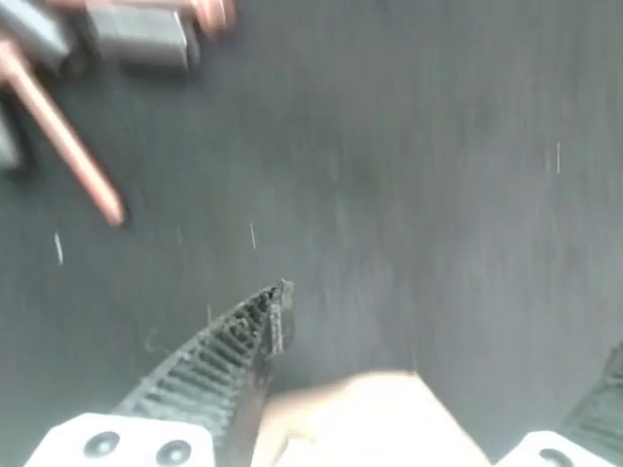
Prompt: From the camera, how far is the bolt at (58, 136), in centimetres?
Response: 18.3 cm

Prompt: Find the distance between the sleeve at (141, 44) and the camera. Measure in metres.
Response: 0.175 m

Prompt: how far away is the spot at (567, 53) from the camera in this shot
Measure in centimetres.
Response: 16.9 cm

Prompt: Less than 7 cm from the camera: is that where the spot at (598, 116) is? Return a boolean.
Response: False

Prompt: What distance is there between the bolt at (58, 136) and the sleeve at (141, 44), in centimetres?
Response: 5.1 cm

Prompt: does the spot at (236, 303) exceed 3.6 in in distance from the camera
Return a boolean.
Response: True

